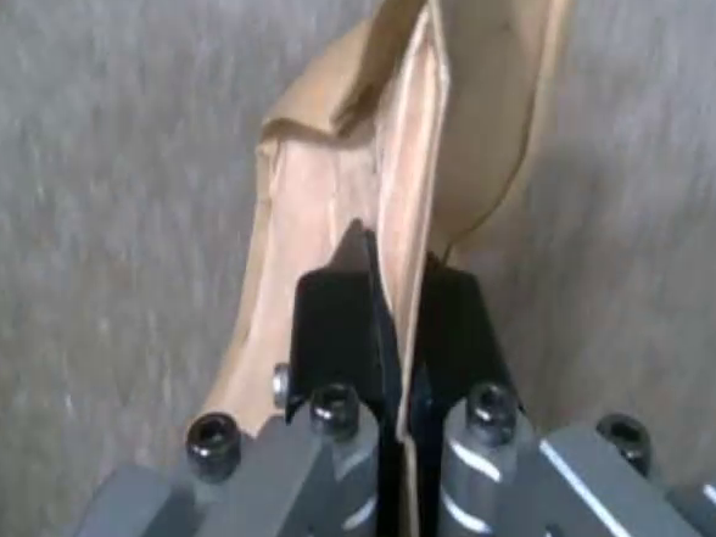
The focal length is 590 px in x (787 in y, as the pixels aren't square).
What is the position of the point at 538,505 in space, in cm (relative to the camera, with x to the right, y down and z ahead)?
(2.5, 2.4, 8.2)

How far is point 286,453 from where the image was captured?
8.2 cm

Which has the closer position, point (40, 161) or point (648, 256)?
point (648, 256)

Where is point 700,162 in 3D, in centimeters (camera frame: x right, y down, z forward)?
(11.5, -2.7, 20.5)

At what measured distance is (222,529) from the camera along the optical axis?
0.232 feet

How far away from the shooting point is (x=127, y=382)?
199mm

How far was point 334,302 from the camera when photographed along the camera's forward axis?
114 millimetres

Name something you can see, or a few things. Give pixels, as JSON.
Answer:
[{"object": "bag", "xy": [457, 102]}]

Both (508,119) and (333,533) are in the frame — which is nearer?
(333,533)

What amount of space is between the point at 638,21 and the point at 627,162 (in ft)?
0.18

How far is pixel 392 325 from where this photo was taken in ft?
0.37

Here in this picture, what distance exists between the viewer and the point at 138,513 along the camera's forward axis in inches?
2.88

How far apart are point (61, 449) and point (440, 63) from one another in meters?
0.16

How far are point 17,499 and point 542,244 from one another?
0.602 ft

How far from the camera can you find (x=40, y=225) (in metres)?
0.23

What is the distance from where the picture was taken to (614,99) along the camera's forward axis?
221 millimetres

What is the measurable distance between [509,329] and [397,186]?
0.09 meters

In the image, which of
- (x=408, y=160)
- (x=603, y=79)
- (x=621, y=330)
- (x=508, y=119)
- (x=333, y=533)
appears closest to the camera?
(x=333, y=533)
